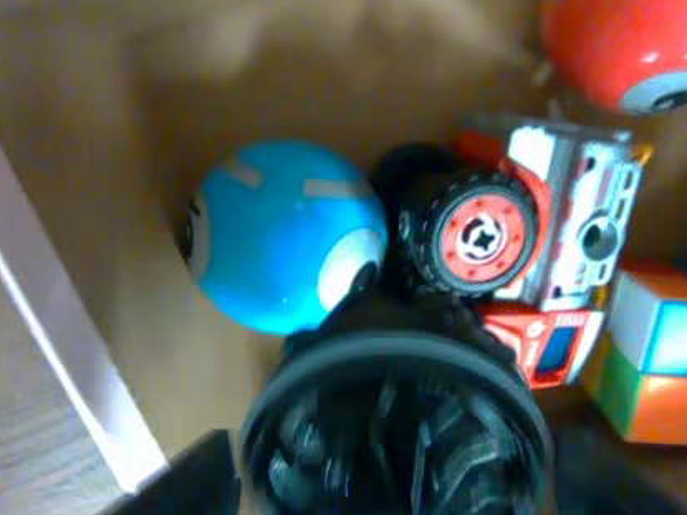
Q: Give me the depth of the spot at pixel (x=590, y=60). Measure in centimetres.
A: about 13.4 cm
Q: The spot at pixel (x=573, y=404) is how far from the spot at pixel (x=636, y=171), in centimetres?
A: about 10.3 cm
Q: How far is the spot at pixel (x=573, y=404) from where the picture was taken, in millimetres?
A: about 201 mm
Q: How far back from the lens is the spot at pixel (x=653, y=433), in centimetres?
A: about 15.7 cm
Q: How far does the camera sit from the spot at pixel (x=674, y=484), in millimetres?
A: about 158 mm
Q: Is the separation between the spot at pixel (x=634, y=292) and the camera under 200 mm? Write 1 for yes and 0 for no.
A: 1
